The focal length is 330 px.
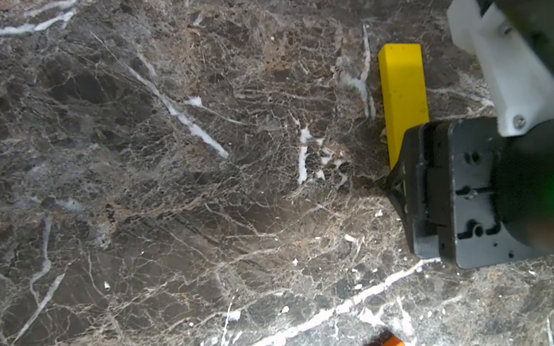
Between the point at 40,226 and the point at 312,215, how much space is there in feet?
0.559

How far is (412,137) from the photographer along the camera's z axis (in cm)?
16.5

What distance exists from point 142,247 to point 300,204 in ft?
0.352

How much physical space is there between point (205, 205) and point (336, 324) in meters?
0.119

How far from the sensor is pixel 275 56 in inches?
9.97

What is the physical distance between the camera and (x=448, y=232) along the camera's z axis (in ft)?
0.475

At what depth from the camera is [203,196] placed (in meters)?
0.232

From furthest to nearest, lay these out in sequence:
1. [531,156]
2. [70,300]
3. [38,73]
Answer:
[38,73] > [70,300] > [531,156]

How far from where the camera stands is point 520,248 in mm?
143

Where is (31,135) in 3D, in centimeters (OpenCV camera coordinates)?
(-15.1, -2.0, 23.2)

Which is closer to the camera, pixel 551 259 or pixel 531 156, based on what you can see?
pixel 531 156

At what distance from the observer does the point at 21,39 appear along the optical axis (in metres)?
0.243

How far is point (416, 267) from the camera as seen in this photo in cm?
23.2

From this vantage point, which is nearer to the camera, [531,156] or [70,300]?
[531,156]

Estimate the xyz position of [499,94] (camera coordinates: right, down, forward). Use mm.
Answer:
(101, -33, 141)

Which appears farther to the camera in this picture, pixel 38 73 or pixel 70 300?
pixel 38 73

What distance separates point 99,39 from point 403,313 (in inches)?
10.85

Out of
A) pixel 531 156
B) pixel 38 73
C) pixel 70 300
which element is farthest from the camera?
pixel 38 73

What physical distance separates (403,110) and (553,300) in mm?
193

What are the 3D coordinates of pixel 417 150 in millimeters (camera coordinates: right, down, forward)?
(72, -10, 162)

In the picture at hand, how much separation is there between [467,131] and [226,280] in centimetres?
16.8

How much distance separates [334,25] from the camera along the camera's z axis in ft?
0.858

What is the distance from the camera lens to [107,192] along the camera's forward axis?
228 millimetres
